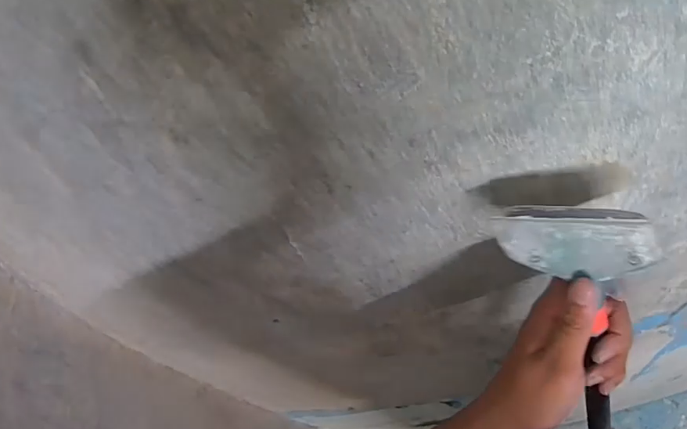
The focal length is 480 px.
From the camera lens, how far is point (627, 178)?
11.39 inches

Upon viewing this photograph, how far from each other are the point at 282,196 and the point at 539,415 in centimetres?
21.6

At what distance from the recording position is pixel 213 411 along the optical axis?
0.73 m

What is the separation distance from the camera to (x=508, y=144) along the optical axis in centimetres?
26.9

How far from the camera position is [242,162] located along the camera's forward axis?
0.29 meters

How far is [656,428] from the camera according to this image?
3.880 ft

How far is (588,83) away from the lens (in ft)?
0.73

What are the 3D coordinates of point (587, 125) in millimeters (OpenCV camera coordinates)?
(141, -52, 252)

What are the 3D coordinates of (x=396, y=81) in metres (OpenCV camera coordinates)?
(0.025, -0.066, 0.234)

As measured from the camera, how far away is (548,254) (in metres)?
0.27

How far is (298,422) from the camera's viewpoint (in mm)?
954

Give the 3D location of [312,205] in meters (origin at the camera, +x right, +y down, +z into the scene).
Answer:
(-0.021, -0.006, 0.326)

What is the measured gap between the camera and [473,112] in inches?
9.82
